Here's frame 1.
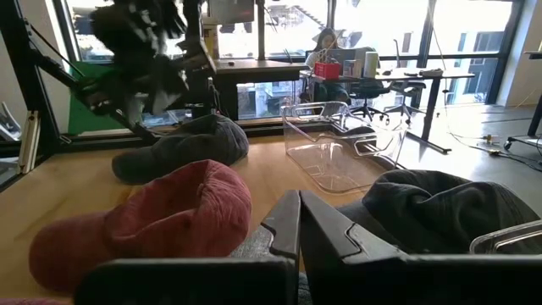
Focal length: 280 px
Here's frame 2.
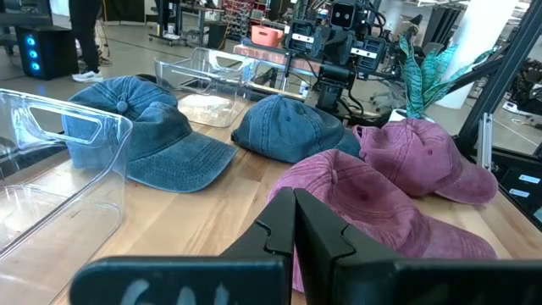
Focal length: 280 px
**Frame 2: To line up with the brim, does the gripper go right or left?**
Left

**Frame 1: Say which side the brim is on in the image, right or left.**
Left

